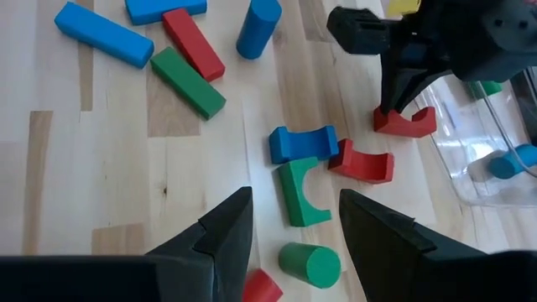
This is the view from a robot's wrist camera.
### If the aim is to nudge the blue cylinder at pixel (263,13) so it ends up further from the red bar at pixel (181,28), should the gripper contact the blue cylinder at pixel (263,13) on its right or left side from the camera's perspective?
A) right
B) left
B

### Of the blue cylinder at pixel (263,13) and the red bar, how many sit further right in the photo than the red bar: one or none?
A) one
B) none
A

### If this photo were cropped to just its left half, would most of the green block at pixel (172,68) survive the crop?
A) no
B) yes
B

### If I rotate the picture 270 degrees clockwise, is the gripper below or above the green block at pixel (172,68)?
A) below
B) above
B

